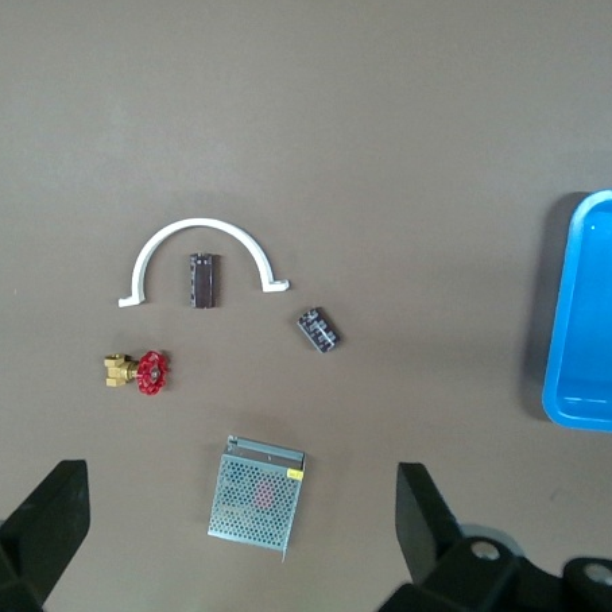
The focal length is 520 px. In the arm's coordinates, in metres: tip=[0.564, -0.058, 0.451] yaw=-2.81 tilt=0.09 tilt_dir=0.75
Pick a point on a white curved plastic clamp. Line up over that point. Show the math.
White curved plastic clamp: pixel (272, 285)
Spot straight below the gripper: (299, 298)
Error right in the image ≈ -0.029 m
Error up in the image ≈ 0.020 m
Image right, in the arm's axes = (cos(yaw), sin(yaw)) = (cos(-2.81), sin(-2.81)) = (-0.946, -0.326)
Image up, in the arm's axes = (-sin(yaw), cos(yaw)) = (0.326, -0.946)
Move = error right * image right + error up * image up = -0.029 * (-0.946, -0.326) + 0.020 * (0.326, -0.946) = (0.034, -0.009) m
Goal = tip + move = (0.564, -0.058) + (0.034, -0.009) = (0.598, -0.067) m
Length of the move = sqrt(0.034^2 + (-0.009)^2) = 0.035 m
Already lined up (within 0.02 m)? 0.035 >= 0.02, so no
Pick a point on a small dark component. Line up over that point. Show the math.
Small dark component: pixel (314, 322)
Spot straight below the gripper: (299, 298)
Error right in the image ≈ 0.018 m
Error up in the image ≈ -0.024 m
Image right, in the arm's axes = (cos(yaw), sin(yaw)) = (cos(-2.81), sin(-2.81)) = (-0.946, -0.326)
Image up, in the arm's axes = (-sin(yaw), cos(yaw)) = (0.326, -0.946)
Move = error right * image right + error up * image up = 0.018 * (-0.946, -0.326) + (-0.024) * (0.326, -0.946) = (-0.025, 0.017) m
Goal = tip + move = (0.564, -0.058) + (-0.025, 0.017) = (0.539, -0.041) m
Length of the move = sqrt((-0.025)^2 + 0.017^2) = 0.030 m
Already lined up (within 0.02 m)? 0.030 >= 0.02, so no
